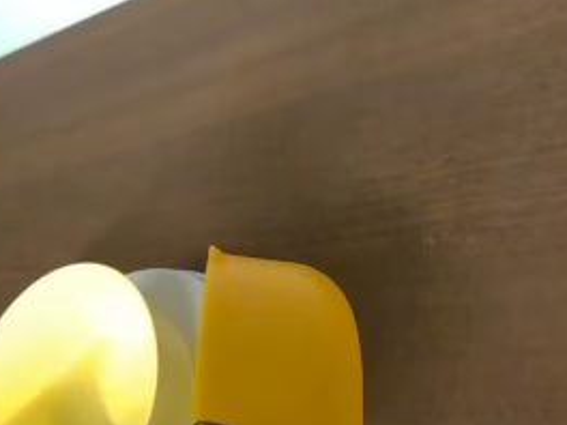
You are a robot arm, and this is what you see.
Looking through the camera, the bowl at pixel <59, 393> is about 346 millimetres away.
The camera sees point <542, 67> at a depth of 347 millimetres.
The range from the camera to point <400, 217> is 349 millimetres.
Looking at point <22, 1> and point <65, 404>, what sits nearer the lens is point <65, 404>.
